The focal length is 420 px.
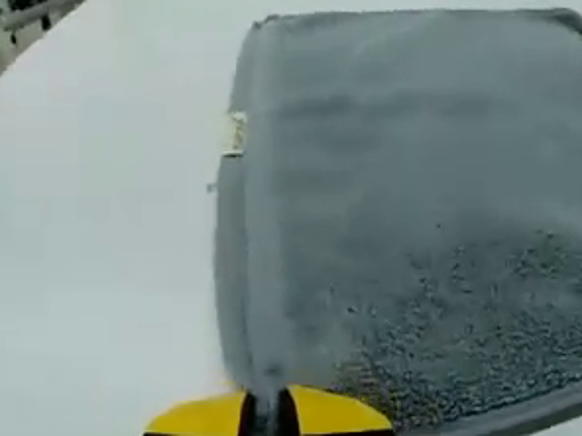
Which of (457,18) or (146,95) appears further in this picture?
(457,18)

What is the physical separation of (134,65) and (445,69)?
0.818 feet

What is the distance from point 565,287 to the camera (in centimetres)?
13.3

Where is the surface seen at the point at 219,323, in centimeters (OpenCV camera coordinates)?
(-2.6, 3.8, 14.6)

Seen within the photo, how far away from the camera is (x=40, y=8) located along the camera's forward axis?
183.1 cm

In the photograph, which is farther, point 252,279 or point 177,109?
point 177,109

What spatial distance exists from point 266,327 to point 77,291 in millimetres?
88

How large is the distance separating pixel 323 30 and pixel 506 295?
0.263 metres

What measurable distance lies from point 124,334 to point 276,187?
0.299 ft

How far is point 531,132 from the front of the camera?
0.201 metres

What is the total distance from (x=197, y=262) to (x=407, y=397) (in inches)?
3.90

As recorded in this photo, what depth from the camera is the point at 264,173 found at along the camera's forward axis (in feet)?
0.638

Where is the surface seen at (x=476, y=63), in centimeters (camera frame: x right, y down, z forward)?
(13.5, -11.0, 26.6)

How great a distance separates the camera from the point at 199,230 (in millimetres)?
182

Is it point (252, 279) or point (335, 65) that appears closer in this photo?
point (252, 279)

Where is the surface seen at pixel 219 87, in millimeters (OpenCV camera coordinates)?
(-49, -89, 274)

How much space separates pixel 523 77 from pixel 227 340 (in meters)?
0.257

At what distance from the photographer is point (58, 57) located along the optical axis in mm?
377

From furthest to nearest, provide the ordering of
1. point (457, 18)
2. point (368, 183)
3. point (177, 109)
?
point (457, 18) > point (177, 109) > point (368, 183)

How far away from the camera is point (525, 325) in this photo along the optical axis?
126mm

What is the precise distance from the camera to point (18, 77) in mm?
359

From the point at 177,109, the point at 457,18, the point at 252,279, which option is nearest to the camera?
the point at 252,279

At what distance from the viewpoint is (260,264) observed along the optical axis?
156 millimetres
